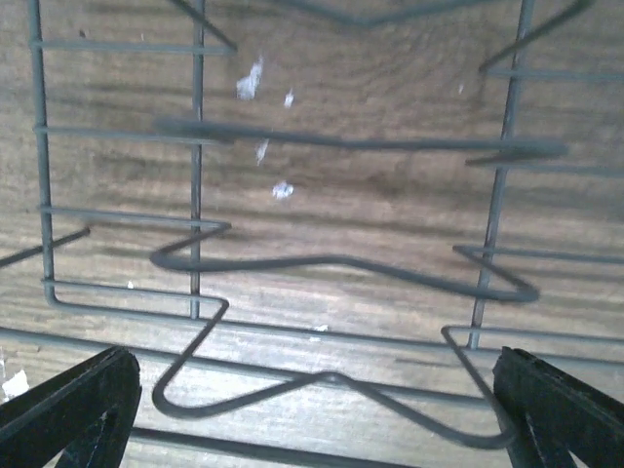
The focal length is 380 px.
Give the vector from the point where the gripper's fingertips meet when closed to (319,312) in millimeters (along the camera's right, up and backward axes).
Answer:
(3, -1, -75)

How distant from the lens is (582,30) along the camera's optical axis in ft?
0.449

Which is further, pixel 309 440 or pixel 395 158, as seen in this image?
pixel 309 440

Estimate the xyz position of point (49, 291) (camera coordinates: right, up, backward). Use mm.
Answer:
(-126, -28, -182)

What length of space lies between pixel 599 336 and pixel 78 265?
23.4cm

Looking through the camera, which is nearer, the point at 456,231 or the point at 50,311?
the point at 456,231

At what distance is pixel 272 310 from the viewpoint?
0.566 ft

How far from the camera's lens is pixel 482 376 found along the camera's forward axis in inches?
6.66

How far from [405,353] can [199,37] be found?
0.523ft

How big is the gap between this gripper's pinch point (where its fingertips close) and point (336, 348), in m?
0.081

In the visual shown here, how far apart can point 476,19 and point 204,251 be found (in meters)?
0.143

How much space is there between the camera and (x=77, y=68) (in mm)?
158

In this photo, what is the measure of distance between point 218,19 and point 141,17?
0.032 m

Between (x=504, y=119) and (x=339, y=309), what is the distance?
102 mm

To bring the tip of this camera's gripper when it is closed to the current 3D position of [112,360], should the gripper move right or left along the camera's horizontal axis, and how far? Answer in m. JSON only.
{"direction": "left", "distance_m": 0.046}

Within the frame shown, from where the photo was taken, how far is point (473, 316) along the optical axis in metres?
0.164

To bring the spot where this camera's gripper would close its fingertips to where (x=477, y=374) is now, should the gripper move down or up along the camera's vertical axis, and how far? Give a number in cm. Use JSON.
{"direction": "down", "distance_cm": 2.9}

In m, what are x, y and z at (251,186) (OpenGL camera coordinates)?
(-0.025, 0.020, -0.162)

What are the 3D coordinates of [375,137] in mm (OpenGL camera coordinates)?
(26, 38, -152)

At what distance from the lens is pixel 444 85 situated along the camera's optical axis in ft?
0.477

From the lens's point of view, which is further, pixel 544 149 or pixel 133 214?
pixel 133 214

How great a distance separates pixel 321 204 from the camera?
0.525 feet

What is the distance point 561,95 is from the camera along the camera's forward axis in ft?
0.465

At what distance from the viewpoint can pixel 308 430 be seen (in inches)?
7.24

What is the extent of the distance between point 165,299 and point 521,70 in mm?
177
